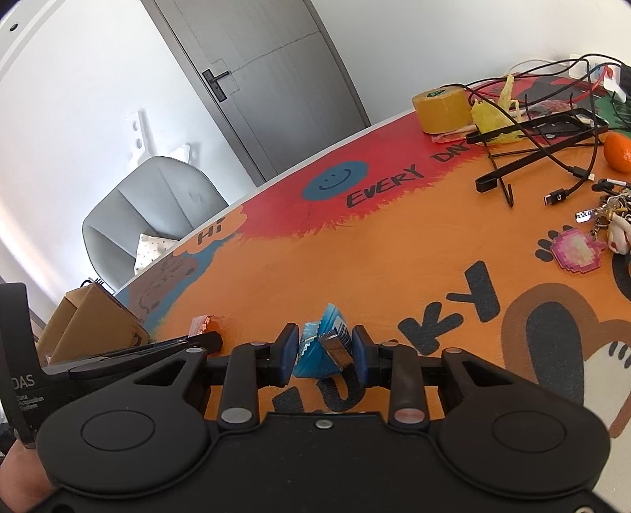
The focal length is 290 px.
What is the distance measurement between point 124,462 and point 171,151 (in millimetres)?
1928

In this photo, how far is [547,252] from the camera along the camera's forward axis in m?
0.16

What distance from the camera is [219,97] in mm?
1488

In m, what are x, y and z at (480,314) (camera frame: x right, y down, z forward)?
(0.096, 0.033, 0.161)

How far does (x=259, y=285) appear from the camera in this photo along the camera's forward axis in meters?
0.28

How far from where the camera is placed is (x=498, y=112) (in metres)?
0.26

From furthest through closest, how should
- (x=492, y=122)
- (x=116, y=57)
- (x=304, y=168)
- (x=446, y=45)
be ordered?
1. (x=116, y=57)
2. (x=446, y=45)
3. (x=304, y=168)
4. (x=492, y=122)

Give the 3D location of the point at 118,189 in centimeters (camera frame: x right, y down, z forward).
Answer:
(-67.9, -23.5, 78.5)

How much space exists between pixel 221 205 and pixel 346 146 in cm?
55.7

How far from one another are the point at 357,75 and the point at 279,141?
2.099ft

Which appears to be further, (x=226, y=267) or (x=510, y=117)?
(x=226, y=267)

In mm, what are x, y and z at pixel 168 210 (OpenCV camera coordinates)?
(-496, -160, 847)

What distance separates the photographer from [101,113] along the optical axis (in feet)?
4.19

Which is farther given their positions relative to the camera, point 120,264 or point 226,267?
point 120,264

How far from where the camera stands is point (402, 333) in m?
0.18

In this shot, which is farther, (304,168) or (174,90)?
(174,90)

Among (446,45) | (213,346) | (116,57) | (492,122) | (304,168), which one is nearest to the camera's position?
(213,346)

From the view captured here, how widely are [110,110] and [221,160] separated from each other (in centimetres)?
85.3

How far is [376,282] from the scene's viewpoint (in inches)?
8.67

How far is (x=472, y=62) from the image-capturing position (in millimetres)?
621

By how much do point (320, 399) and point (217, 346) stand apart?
0.355 ft

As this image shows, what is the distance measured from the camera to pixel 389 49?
984 mm

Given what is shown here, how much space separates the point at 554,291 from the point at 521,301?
0.081ft
